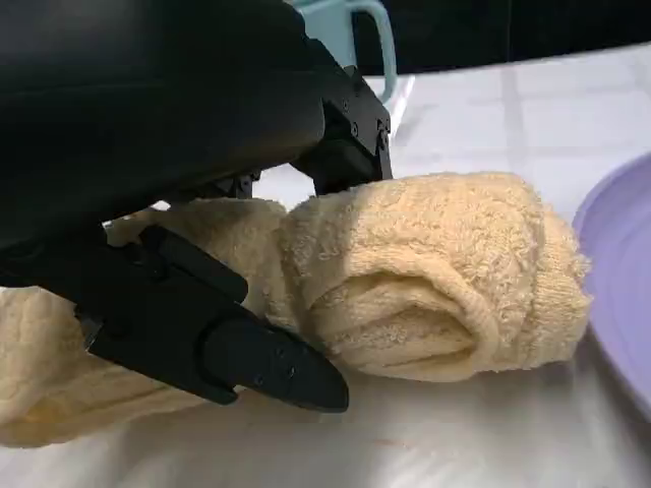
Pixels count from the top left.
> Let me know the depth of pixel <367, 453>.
approximately 12.5 centimetres
